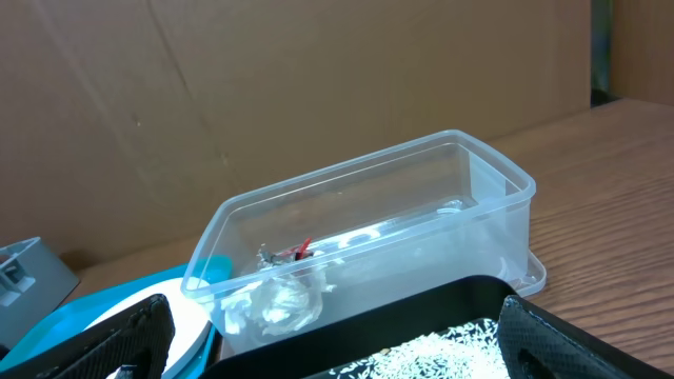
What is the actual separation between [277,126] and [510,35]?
0.417 m

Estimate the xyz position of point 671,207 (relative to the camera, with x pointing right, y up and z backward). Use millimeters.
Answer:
(346, -20, -347)

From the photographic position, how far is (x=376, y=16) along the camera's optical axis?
0.531 m

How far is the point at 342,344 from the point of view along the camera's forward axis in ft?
0.955

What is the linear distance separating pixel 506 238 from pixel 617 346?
4.07 inches

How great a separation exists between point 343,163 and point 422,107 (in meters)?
0.238

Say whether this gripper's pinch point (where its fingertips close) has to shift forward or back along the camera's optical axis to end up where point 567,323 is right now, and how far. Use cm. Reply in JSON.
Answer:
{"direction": "back", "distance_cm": 2.1}

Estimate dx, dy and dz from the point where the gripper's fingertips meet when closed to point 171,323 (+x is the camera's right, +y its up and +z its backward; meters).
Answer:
(-0.046, -0.003, 0.000)

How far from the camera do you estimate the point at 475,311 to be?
29.4 cm

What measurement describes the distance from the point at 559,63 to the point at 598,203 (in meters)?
0.323

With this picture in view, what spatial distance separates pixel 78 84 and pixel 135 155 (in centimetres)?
13.3

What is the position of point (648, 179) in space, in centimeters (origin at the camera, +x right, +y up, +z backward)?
(37.0, 1.0, -39.8)

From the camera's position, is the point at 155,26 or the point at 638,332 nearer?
the point at 638,332

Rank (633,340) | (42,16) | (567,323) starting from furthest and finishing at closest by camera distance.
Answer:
(42,16)
(633,340)
(567,323)

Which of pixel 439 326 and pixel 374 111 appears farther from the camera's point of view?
pixel 374 111

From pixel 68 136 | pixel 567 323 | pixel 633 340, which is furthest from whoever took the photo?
pixel 68 136

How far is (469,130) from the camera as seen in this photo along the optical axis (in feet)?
2.048

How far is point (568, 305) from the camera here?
285mm

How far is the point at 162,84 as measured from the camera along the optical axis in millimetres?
542

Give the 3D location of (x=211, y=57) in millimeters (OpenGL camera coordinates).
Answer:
(-193, 205, -533)

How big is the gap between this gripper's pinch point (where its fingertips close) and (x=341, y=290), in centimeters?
21.4

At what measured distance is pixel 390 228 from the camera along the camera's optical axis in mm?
462

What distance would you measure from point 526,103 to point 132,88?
2.210 ft

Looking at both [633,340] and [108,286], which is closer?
[633,340]

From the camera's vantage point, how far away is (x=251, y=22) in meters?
0.518

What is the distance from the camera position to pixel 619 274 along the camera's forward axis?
296 mm

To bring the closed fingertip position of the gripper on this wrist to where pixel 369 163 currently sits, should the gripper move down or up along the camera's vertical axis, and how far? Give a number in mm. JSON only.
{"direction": "up", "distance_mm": 66}
